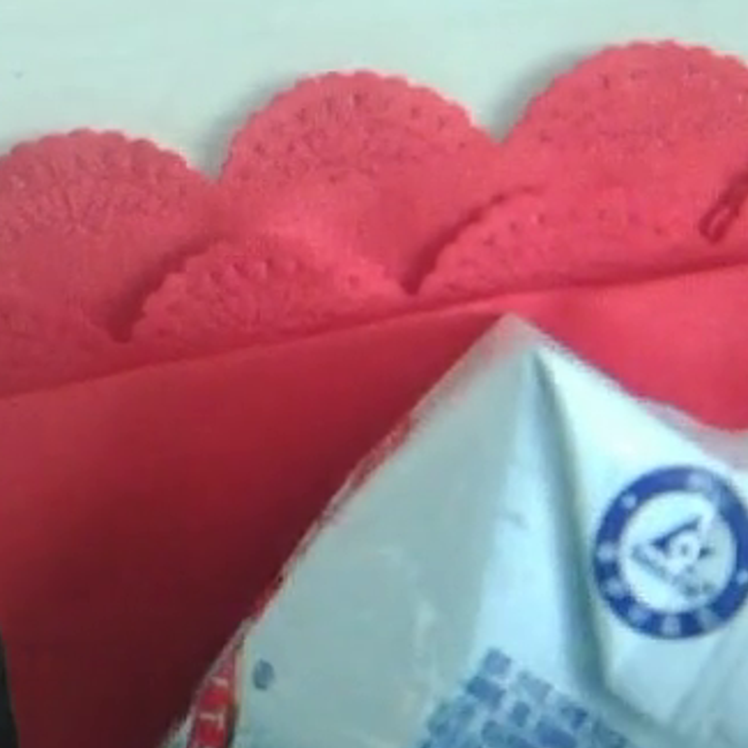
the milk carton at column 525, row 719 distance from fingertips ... 0.03 metres
